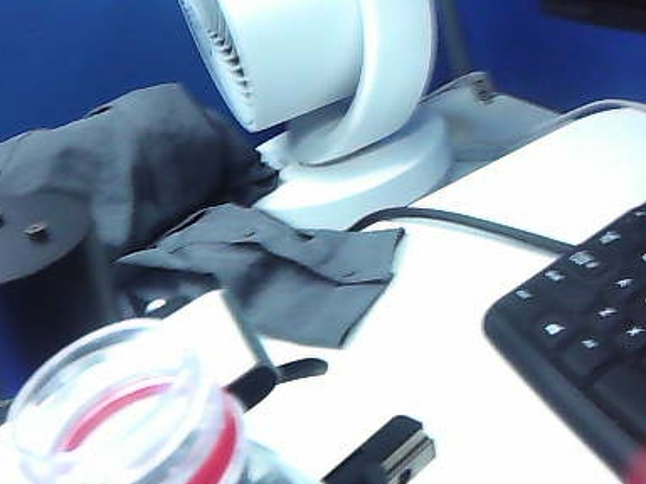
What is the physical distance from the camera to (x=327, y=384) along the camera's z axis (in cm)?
42.3

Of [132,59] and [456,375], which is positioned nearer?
[456,375]

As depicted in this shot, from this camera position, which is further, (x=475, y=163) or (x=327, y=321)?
(x=475, y=163)

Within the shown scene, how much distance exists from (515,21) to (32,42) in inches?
16.28

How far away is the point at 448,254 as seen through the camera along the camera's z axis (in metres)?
0.473

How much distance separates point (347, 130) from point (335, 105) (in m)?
0.026

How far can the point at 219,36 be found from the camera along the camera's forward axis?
21.45 inches

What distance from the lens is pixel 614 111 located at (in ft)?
1.842

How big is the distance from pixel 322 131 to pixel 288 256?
157 millimetres

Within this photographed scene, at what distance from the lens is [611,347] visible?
0.346m

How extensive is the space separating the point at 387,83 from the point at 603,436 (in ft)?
1.001

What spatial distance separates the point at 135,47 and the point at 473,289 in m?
0.389

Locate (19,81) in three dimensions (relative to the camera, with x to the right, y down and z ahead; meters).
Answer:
(-0.255, -0.135, 0.630)

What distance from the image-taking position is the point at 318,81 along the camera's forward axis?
549mm

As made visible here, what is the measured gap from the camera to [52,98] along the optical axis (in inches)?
25.47

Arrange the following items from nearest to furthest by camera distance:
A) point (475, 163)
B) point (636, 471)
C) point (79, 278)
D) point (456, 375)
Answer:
point (79, 278), point (636, 471), point (456, 375), point (475, 163)

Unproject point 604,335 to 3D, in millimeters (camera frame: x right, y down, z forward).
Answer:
(125, 42, 352)

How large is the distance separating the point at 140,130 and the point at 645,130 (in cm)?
34.7

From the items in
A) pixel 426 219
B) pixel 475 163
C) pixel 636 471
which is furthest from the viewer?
pixel 475 163

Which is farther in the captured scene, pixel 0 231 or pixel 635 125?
pixel 635 125

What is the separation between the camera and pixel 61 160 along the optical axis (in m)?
0.509

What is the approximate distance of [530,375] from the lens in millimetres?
364

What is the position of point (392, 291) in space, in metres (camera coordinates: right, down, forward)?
(0.042, 0.030, 0.460)
